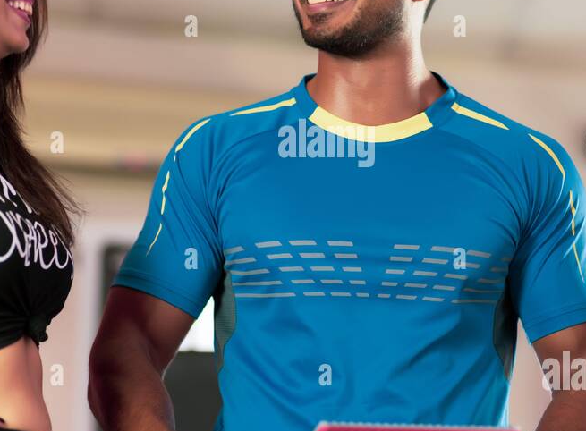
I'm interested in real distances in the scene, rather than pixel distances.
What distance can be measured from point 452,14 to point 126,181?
193cm

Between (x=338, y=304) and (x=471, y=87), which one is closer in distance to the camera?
(x=338, y=304)

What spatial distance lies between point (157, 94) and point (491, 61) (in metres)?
1.73

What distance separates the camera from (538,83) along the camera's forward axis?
672 cm

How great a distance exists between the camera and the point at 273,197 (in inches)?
75.0

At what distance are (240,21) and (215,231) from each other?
4.53 metres

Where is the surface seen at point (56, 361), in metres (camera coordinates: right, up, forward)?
(-1.19, -0.74, 6.58)

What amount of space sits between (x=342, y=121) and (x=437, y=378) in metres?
0.44

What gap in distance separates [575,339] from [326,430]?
29.0 inches

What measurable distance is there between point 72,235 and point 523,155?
0.70m

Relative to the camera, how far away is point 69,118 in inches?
252

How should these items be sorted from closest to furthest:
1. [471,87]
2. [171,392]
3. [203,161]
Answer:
1. [203,161]
2. [171,392]
3. [471,87]

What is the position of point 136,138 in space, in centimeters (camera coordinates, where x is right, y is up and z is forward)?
(-78, 38, 642)

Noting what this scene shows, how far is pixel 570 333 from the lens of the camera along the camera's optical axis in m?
1.90

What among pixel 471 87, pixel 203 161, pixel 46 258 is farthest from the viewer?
pixel 471 87

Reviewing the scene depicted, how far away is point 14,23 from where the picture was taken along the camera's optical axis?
5.91 feet

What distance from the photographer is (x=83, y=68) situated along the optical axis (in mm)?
6443

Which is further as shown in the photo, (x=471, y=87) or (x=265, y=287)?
(x=471, y=87)

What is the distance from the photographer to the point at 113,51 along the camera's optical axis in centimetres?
647

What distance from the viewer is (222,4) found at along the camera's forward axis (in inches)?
242

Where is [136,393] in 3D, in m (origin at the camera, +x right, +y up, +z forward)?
(-0.22, -0.25, 1.84)

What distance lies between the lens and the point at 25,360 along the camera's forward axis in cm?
164
